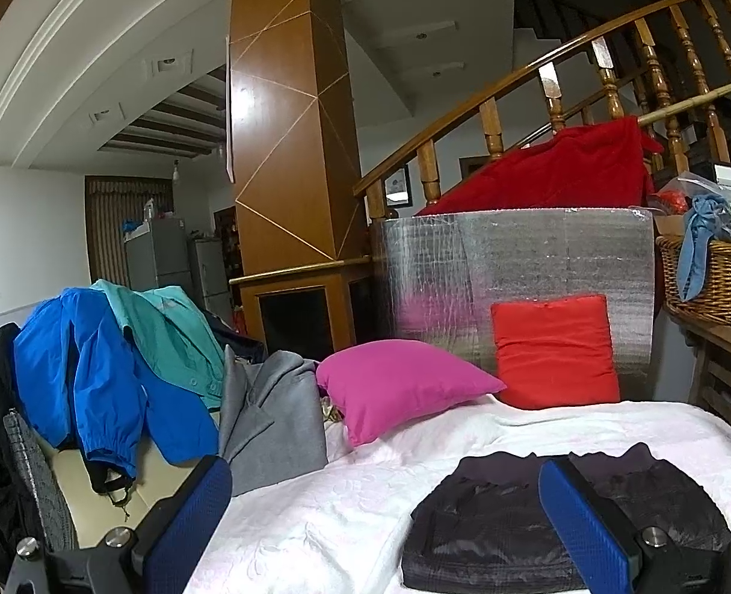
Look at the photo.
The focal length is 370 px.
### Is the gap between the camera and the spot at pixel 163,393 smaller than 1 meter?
yes

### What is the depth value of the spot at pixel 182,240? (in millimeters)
The spot at pixel 182,240 sits about 4360 millimeters away.

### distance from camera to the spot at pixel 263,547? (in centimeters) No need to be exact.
It's roughly 52 centimeters from the lens.

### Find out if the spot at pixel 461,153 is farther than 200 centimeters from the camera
yes

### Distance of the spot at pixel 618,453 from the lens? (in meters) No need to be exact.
Maybe 0.61 meters.

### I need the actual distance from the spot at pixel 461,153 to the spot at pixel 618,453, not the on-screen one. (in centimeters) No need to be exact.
Around 421 centimeters.

